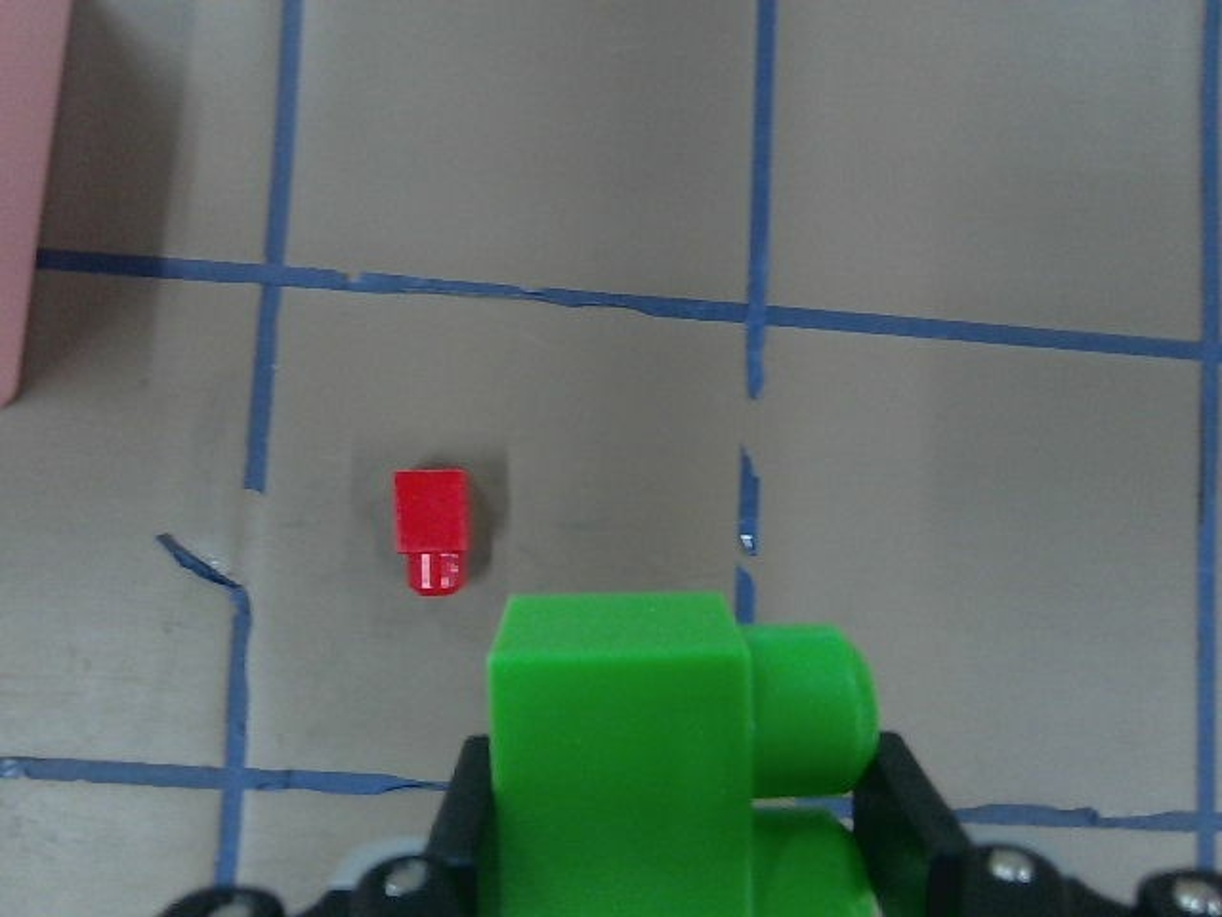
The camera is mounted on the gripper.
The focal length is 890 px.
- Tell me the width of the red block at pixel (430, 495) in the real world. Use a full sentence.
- The width of the red block at pixel (430, 495) is 3.1 cm.
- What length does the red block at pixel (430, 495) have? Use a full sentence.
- The span of the red block at pixel (430, 495) along its longest direction is 5.6 cm.
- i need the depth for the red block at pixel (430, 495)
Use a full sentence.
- Along the camera's viewing axis, the red block at pixel (430, 495) is 39.6 cm out.
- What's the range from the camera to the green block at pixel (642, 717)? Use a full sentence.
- The green block at pixel (642, 717) sits 13.0 cm from the camera.
